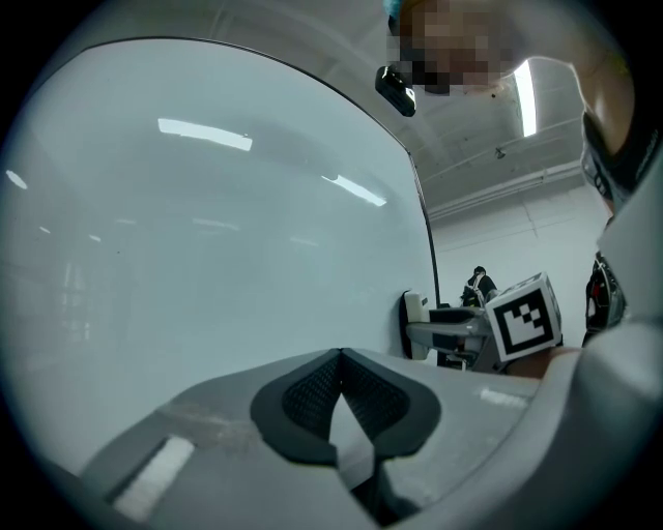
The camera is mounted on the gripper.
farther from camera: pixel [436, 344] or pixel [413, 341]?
Pixel [413, 341]
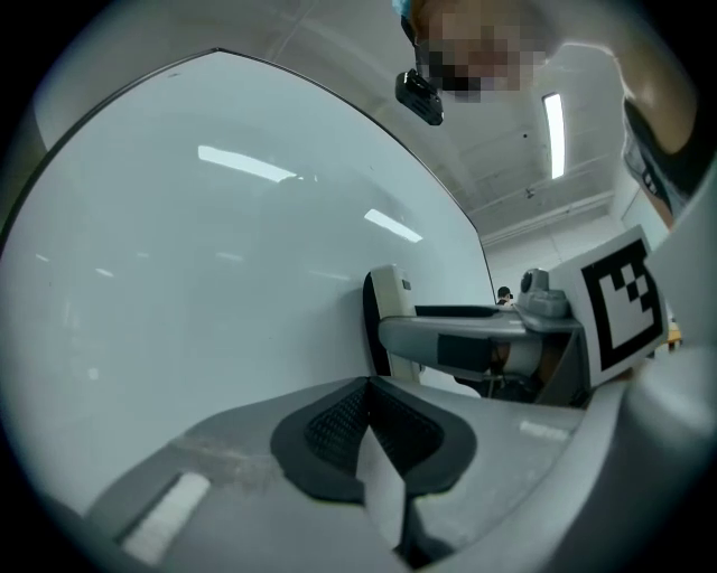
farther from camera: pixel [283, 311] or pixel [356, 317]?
Pixel [356, 317]
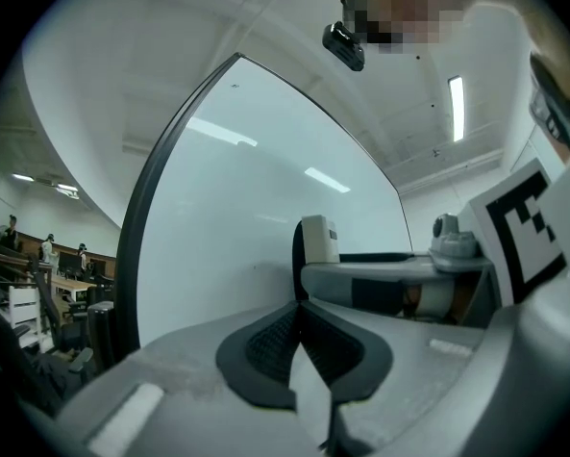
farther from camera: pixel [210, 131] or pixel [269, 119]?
Pixel [269, 119]
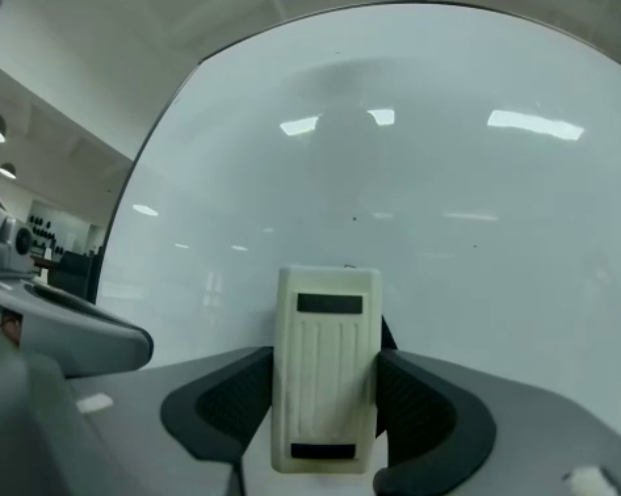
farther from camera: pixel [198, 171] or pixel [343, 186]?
Pixel [198, 171]
